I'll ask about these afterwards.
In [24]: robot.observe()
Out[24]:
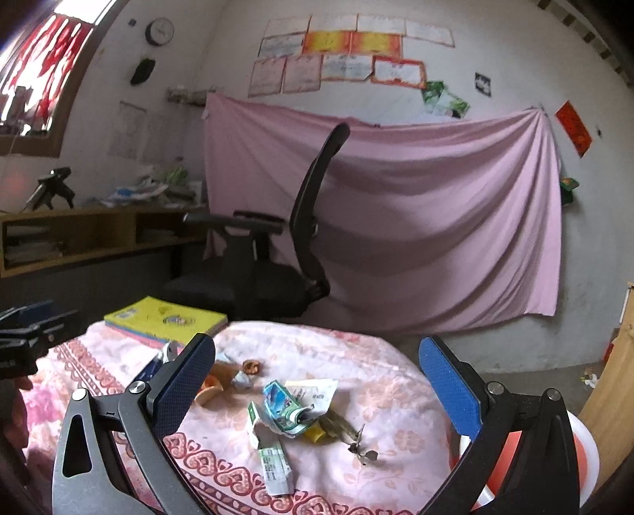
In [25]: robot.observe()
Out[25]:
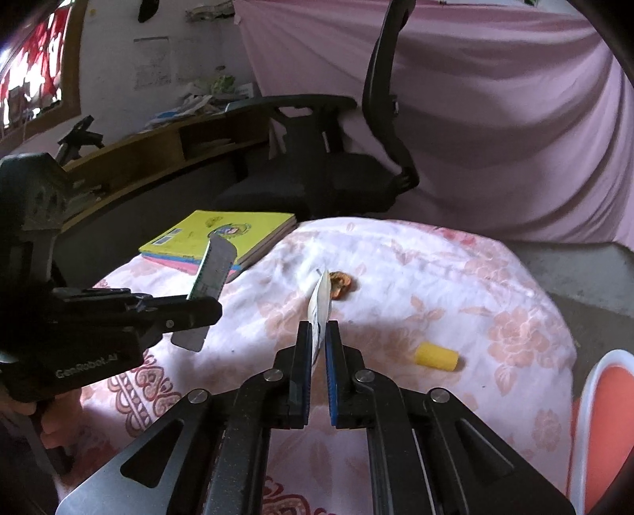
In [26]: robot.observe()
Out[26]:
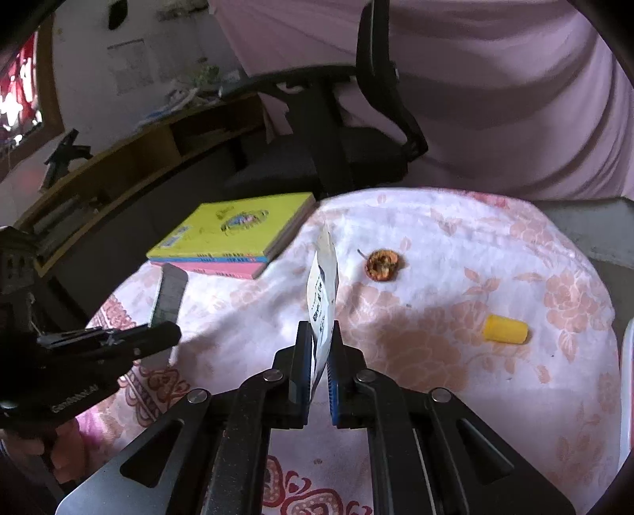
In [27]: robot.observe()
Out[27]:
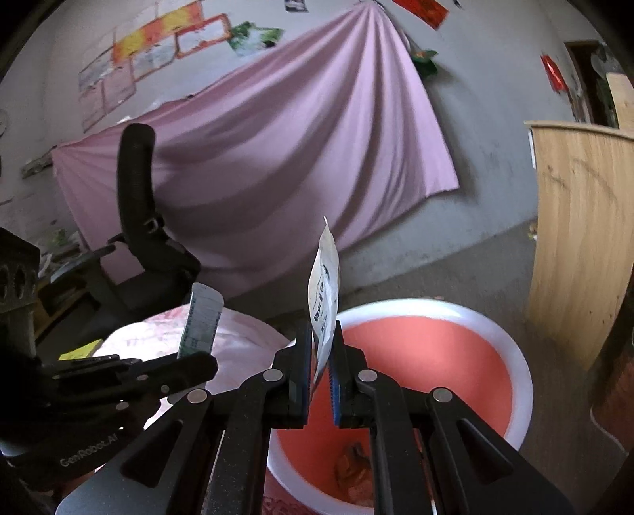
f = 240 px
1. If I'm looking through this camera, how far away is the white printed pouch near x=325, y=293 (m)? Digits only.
0.099
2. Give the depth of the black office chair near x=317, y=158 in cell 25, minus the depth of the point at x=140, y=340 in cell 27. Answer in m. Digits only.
0.105
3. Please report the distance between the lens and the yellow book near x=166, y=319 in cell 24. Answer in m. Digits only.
0.372
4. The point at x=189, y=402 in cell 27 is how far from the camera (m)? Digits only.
0.062
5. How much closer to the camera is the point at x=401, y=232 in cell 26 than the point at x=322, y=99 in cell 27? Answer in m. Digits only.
0.665
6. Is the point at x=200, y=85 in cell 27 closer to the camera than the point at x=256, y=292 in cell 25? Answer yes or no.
No
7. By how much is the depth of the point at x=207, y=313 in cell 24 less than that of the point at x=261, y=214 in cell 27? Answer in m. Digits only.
0.583
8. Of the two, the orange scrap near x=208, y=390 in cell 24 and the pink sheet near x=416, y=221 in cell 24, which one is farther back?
pink sheet
